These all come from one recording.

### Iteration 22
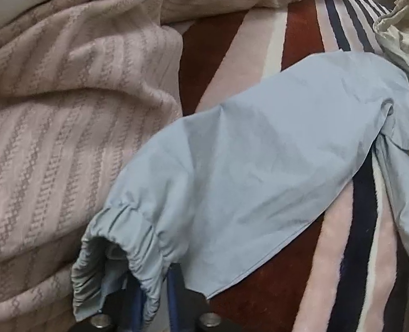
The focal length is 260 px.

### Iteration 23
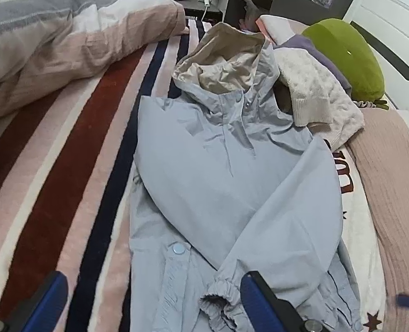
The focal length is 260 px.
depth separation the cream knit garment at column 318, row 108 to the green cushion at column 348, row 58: 115 millimeters
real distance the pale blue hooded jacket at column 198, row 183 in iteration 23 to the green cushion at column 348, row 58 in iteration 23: 696 millimeters
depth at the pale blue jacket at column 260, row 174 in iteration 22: 205 millimeters
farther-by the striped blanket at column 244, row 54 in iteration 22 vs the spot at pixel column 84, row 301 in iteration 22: 245 millimeters
